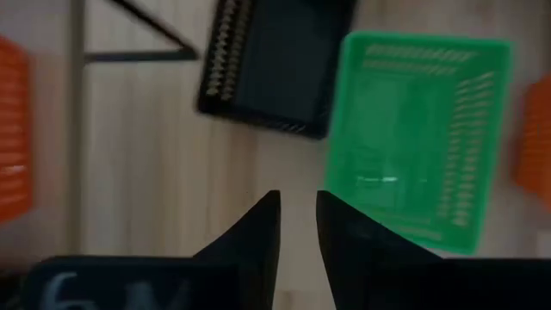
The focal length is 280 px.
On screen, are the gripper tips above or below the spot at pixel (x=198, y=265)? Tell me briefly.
In the 2D image, the gripper tips are above the spot at pixel (x=198, y=265).
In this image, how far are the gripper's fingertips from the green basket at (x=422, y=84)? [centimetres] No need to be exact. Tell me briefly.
About 20 centimeters from the green basket at (x=422, y=84).
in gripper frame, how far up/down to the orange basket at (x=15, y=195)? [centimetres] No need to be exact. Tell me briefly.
You'd move 8 centimeters down.
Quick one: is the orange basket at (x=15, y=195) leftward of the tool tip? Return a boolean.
True
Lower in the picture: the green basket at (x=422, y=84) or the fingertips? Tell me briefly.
The fingertips are lower in the picture.
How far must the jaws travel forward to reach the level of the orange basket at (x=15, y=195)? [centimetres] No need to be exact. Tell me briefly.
Something like 17 centimeters.
